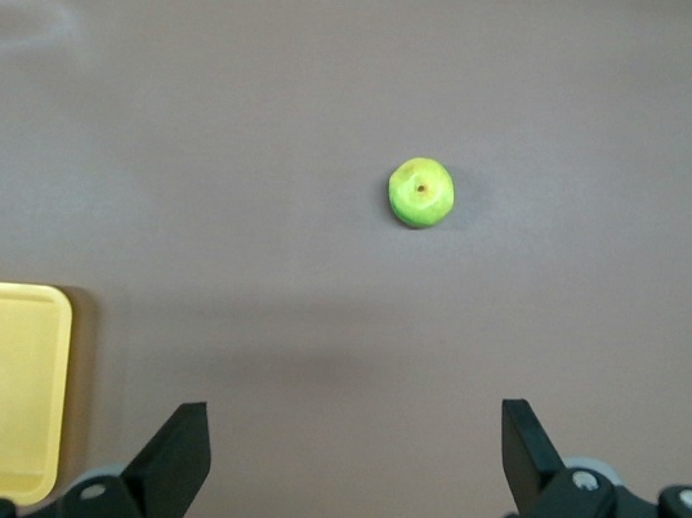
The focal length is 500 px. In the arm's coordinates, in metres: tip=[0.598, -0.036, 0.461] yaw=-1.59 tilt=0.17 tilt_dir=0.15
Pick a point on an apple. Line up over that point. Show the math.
Apple: at (420, 184)
Going straight down, the gripper lands at: (387, 294)
Offset right in the picture ≈ 0.041 m
Offset up in the picture ≈ 0.129 m
Picture right, in the arm's axes = (cos(yaw), sin(yaw)) = (cos(-1.59), sin(-1.59)) = (-0.019, -1.000)
Picture up, in the arm's axes = (-sin(yaw), cos(yaw)) = (1.000, -0.019)
Move = offset right · picture right + offset up · picture up = 0.041 · (-0.019, -1.000) + 0.129 · (1.000, -0.019) = (0.128, -0.043) m
Goal = tip + move = (0.598, -0.036) + (0.128, -0.043) = (0.726, -0.079) m
Length of the move = √(0.128² + (-0.043)²) = 0.135 m
Already lined up (within 0.02 m)? 0.135 ≥ 0.02, so no
